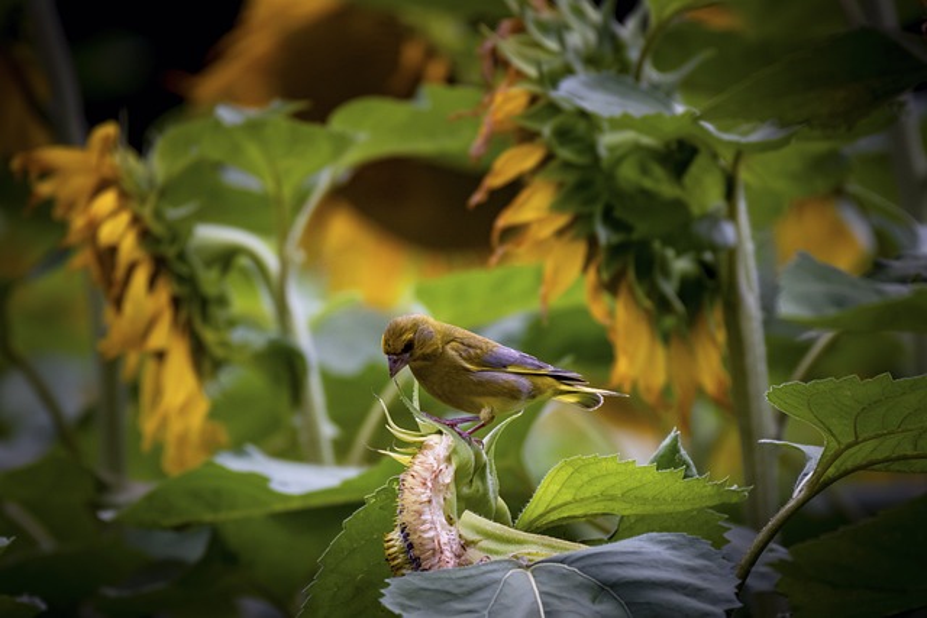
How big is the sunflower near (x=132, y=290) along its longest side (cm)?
25 cm
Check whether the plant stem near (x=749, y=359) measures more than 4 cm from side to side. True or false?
false
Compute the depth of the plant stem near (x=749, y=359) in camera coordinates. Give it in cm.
120 cm
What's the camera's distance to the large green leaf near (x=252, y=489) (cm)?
123 cm
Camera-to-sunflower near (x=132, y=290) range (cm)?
135 cm
